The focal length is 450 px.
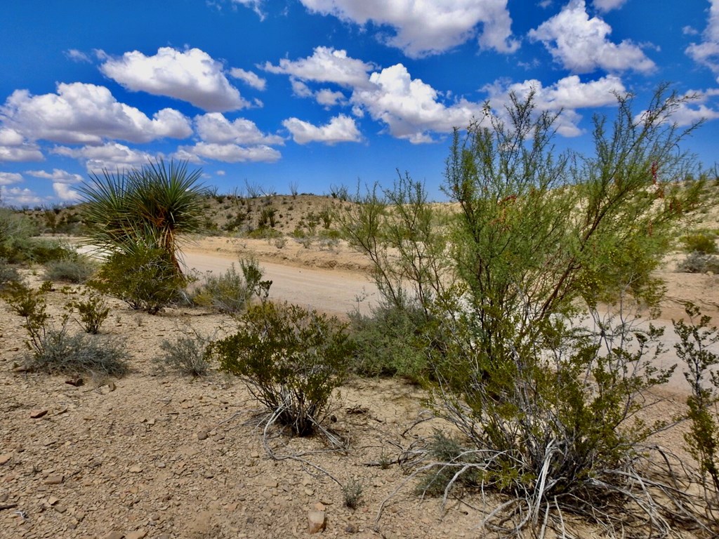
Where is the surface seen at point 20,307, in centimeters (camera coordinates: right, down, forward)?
(-522, 59, 698)

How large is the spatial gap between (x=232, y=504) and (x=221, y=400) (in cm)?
202

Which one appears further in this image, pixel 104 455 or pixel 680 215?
pixel 680 215

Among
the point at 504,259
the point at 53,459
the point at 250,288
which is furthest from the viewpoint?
the point at 250,288

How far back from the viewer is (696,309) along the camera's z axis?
313 centimetres

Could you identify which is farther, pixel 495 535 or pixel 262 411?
pixel 262 411

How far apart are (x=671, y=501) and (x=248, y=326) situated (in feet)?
13.3

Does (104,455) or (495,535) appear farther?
(104,455)

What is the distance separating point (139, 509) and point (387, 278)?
455 centimetres

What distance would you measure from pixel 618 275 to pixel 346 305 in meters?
7.86

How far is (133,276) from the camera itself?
8.60 metres

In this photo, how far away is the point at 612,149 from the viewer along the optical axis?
502 centimetres

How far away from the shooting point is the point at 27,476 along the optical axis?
11.3ft

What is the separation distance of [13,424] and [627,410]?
16.7 feet

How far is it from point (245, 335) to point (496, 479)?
2583 millimetres

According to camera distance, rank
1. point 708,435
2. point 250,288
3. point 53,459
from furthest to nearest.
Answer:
1. point 250,288
2. point 53,459
3. point 708,435

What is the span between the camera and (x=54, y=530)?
293 centimetres

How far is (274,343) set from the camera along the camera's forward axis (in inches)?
172

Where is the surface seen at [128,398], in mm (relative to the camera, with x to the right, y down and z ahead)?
(-2519, 1415, 4949)

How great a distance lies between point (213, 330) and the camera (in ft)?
26.3

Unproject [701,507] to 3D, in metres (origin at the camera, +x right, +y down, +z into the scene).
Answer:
(2.49, 1.74, 3.30)

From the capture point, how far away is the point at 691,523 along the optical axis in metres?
3.18

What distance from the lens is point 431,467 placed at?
12.5 ft
